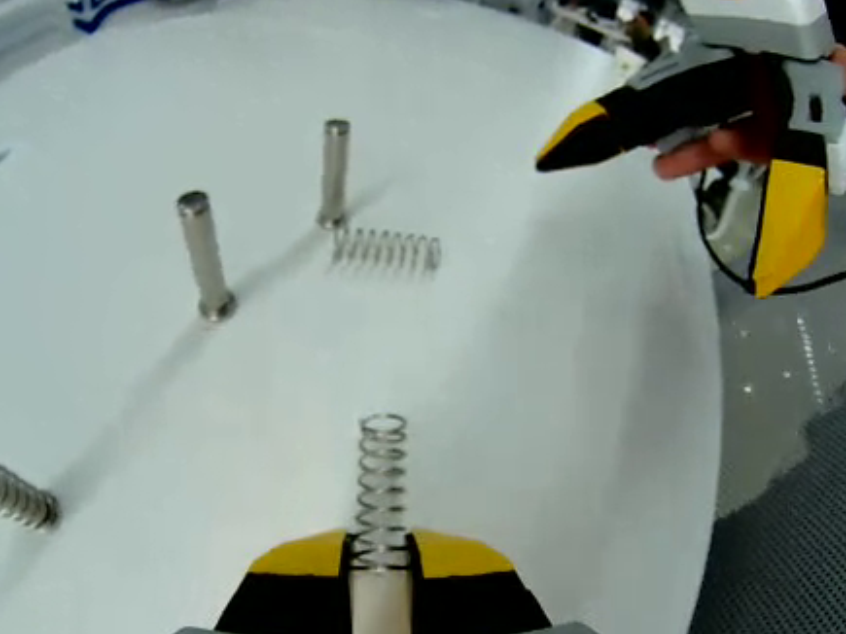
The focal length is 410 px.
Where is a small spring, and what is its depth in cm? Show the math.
Pixel: (354, 244)
Edge pixels: (332, 244), (441, 254)
Size in the image = sqrt((441 - 332)^2 + (254 - 244)^2) = 109 px
Actual size ≈ 5.3 cm
Distance = focal length * actual size / size in the image = 410 * 5.3 / 109 = 19.9 cm
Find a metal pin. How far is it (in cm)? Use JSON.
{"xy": [216, 306], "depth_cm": 16.3}
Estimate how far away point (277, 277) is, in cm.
18.5
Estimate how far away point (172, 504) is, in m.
0.121
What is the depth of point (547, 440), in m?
0.150
